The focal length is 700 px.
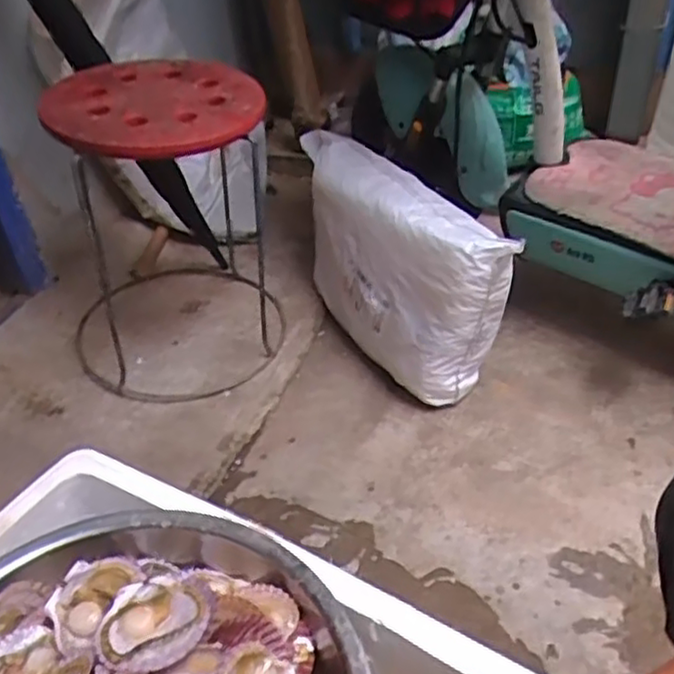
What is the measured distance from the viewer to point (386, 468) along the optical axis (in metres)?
1.06

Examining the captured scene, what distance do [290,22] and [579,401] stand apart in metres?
1.17

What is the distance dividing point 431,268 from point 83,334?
669 millimetres

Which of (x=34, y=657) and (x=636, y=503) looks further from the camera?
(x=636, y=503)

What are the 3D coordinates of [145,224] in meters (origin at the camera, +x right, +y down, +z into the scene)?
(-0.432, -0.253, 1.575)

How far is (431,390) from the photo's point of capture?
1141mm

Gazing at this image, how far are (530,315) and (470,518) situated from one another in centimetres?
48.9

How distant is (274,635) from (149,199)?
1.19 metres

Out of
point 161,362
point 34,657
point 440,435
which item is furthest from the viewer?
point 161,362

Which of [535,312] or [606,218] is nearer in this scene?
[606,218]

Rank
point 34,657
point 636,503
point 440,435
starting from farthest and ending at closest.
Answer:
point 440,435 → point 636,503 → point 34,657

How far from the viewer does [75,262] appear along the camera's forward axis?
53.56 inches

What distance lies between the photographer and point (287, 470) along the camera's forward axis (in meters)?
1.07

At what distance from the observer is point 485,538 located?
3.108 ft

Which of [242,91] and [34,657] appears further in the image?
[242,91]

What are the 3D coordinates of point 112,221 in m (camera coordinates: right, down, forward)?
(-0.502, -0.258, 1.555)

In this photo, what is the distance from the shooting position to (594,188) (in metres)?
1.17

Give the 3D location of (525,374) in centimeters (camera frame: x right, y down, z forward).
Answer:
(33.0, 6.6, 122.0)

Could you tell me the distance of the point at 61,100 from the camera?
3.342ft

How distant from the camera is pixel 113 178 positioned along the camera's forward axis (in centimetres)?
149.7

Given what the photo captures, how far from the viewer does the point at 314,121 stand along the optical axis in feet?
5.97

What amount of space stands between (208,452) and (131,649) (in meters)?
0.59

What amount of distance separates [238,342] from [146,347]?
185 mm
